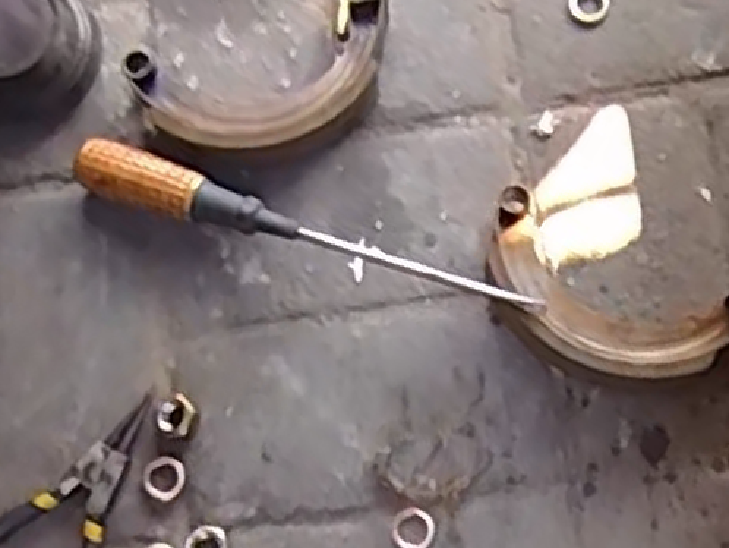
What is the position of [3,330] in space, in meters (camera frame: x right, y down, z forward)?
(-0.188, 0.030, 0.584)

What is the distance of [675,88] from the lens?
0.591 metres

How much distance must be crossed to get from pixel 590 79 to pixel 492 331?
150mm

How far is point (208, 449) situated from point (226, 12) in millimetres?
242

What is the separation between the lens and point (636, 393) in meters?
0.551

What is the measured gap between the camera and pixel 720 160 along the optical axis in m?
0.580

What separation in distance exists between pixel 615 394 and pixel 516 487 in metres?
0.069

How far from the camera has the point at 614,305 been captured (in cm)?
56.5

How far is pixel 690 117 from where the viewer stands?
587 mm

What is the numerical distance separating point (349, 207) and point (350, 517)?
0.162 metres

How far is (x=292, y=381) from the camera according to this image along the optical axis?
1.859 ft

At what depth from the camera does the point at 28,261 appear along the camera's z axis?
593mm

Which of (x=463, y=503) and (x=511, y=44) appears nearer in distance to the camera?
(x=463, y=503)

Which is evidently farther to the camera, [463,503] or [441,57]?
[441,57]

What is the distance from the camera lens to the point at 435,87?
605 mm

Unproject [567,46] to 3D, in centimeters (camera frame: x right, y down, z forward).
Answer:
(11.2, -12.5, 60.2)

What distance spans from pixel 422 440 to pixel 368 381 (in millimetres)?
42

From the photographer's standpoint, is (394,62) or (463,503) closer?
(463,503)

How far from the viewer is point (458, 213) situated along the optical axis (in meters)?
0.584

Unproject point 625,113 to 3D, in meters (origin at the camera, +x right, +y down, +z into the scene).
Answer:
(0.141, -0.087, 0.589)

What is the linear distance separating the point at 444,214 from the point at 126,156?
16.8 centimetres
